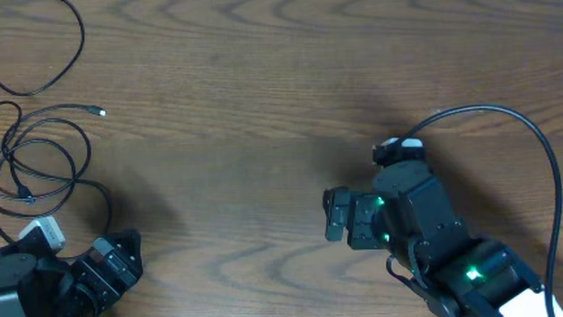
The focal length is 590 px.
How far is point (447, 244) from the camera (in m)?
0.571
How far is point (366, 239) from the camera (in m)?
0.695
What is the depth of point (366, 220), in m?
0.687
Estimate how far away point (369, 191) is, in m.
0.697
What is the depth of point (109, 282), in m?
0.663
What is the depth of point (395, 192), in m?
0.565
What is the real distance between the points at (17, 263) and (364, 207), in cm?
37.9
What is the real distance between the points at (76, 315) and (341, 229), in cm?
32.0
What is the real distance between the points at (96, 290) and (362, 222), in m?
0.312
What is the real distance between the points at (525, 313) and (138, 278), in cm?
39.3
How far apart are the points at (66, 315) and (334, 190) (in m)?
0.329
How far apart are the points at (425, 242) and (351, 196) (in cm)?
14.7
